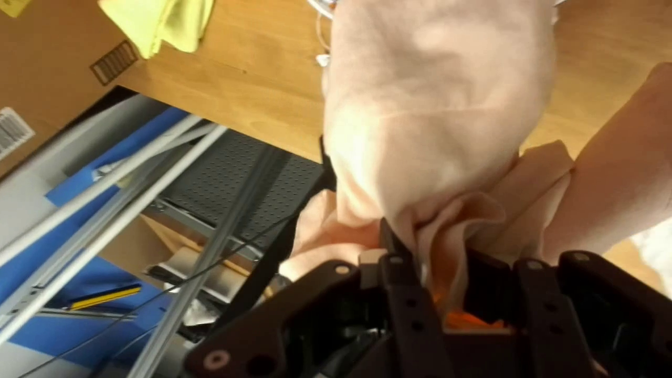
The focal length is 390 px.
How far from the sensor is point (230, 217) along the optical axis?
114.0 centimetres

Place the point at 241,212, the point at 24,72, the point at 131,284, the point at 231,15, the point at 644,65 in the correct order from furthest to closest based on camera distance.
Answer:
1. the point at 131,284
2. the point at 241,212
3. the point at 24,72
4. the point at 231,15
5. the point at 644,65

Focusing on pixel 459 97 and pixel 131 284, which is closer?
pixel 459 97

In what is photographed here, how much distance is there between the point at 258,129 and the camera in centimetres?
66.0

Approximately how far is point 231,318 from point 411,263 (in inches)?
14.90

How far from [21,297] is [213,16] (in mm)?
1262

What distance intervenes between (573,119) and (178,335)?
1.121 meters

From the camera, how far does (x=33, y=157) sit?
103.2cm

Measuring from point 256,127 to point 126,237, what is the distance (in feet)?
2.969

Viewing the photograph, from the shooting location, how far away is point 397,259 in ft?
0.413

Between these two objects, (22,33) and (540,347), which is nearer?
(540,347)

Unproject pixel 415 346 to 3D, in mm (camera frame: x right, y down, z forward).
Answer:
(16, 33, 81)

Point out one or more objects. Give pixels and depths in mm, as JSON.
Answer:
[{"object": "yellow towel", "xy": [163, 21], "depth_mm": 452}]

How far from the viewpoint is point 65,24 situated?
54.1cm

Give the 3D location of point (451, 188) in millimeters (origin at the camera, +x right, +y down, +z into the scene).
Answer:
(43, -1, 145)

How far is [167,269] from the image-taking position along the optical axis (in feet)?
3.792

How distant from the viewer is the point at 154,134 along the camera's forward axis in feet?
4.506

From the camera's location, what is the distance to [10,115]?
0.517 m
